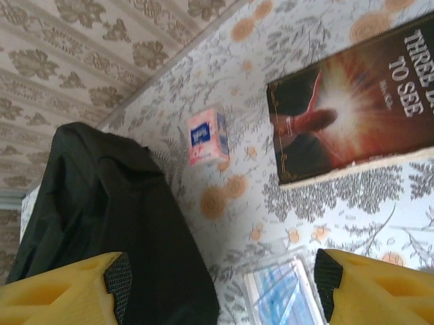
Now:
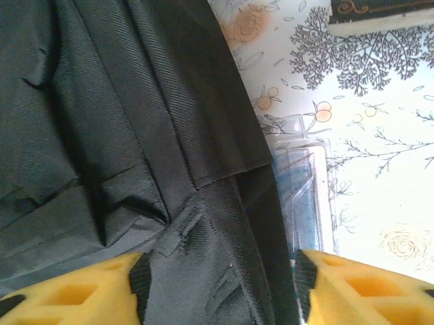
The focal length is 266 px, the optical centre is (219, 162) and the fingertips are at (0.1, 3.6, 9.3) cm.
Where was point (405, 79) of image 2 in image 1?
[332, 209]
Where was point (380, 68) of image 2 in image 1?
[317, 203]
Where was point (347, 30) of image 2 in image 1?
[290, 186]
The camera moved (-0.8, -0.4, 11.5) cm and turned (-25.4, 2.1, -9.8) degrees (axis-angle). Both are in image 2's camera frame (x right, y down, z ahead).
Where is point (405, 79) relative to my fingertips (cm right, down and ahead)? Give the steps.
In image 1: (332, 209)
Lens distortion: small
Corrected for the turn = (332, 209) rotated by (25.4, -2.1, 9.8) degrees = (322, 108)
Parallax in x = 322 - 405 = -83 px
Pixels from centre = 322 - 219 = 103 px
Depth = (focal length × move right - pixels from centre × move ahead) / parallax = (266 × (-0.8) - 103 × 11.5) / (-83) = (-212.8 - 1184.5) / (-83) = -1397.3 / (-83) = 16.8 cm
Right of the camera ≈ 12.0 cm
Down from the camera ≈ -5.3 cm
From the fingertips = (right, down, depth) - fingertips = (12.0, -5.3, 16.8) - (0.1, 3.6, 9.3) = (11.9, -8.9, 7.5) cm
If I closed now, would that point be between the fingertips? no
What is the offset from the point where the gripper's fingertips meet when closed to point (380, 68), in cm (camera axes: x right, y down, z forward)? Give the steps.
In image 1: (317, 203)
Lens distortion: small
Corrected for the turn = (317, 203) rotated by (25.4, -2.1, 9.8) degrees = (309, 99)
Parallax in x = 309 - 380 = -71 px
Pixels from centre = 309 - 219 = 90 px
Depth = (focal length × move right - pixels from centre × move ahead) / parallax = (266 × (-0.8) - 90 × 11.5) / (-71) = (-212.8 - 1035) / (-71) = -1247.8 / (-71) = 17.6 cm
Right of the camera ≈ 10.8 cm
Down from the camera ≈ -6.3 cm
From the fingertips = (right, down, depth) - fingertips = (10.8, -6.3, 17.6) - (0.1, 3.6, 9.3) = (10.7, -9.9, 8.3) cm
If I closed now, would that point be between the fingertips? no
